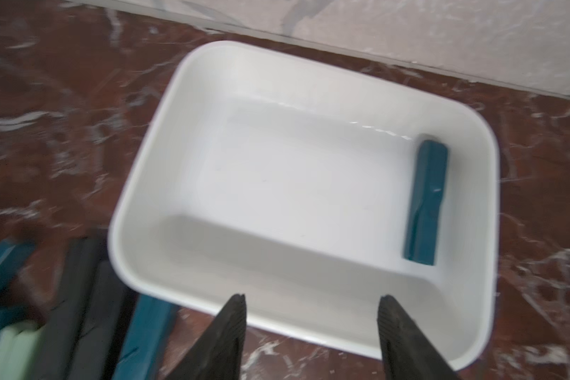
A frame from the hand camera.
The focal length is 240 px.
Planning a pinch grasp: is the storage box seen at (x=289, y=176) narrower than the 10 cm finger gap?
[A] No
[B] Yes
A
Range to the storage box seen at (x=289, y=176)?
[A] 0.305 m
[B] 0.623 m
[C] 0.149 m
A
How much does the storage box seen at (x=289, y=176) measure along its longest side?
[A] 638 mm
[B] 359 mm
B
